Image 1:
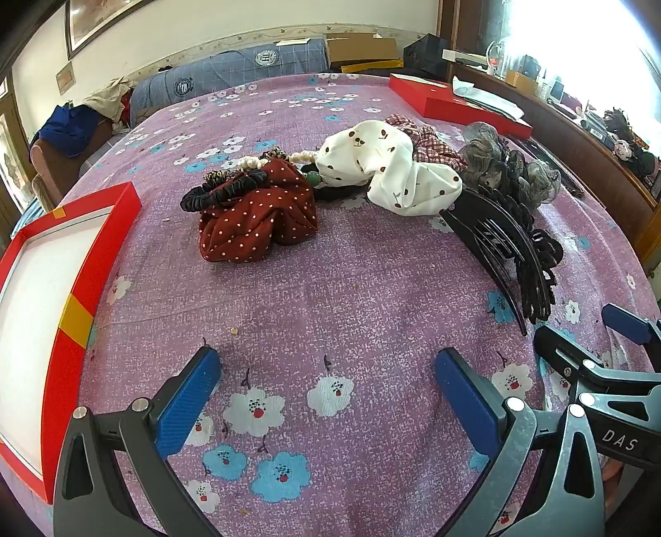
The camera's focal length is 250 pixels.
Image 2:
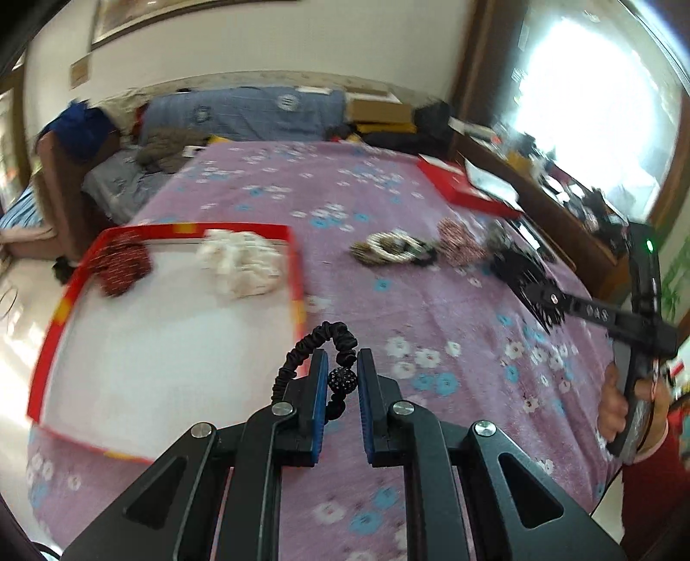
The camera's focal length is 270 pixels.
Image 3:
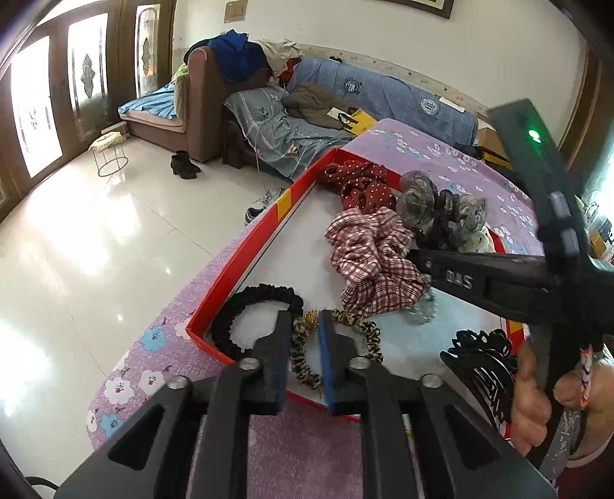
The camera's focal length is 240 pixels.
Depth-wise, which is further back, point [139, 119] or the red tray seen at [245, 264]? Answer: point [139, 119]
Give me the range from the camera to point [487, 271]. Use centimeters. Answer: around 7.4 cm
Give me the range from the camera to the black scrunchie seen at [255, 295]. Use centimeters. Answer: around 14.8 cm
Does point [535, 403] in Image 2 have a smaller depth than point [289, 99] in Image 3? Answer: yes
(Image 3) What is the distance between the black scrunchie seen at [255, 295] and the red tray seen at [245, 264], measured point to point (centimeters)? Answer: around 2.3 cm
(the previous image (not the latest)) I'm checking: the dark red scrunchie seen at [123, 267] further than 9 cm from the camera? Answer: yes
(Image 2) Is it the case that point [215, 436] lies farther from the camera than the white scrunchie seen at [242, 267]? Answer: no
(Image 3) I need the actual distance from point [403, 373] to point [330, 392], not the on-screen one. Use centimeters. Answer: around 9.7 cm
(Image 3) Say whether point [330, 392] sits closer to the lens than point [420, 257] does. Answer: yes
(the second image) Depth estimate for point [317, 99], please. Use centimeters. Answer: around 132.0 cm
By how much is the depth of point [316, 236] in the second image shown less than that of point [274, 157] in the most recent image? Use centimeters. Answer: 95.7 cm
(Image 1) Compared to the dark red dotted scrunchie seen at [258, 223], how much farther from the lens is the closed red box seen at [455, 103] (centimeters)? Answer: around 16.1 cm
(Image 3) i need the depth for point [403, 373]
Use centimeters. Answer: around 13.6 cm
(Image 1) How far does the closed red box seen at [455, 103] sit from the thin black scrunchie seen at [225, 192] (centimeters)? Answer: around 37.1 cm
